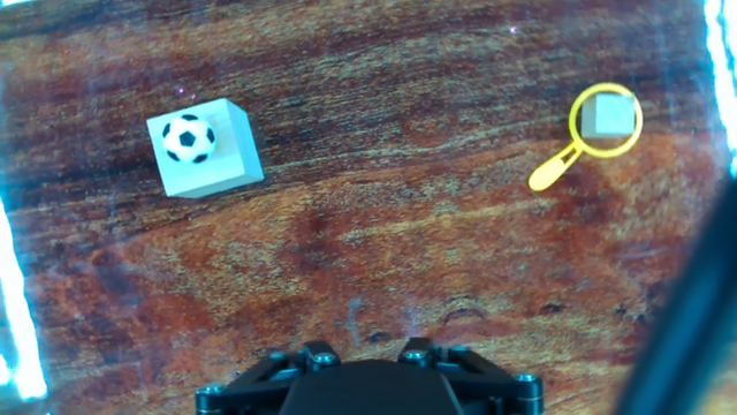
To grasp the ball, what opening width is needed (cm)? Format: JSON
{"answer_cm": 3.4}
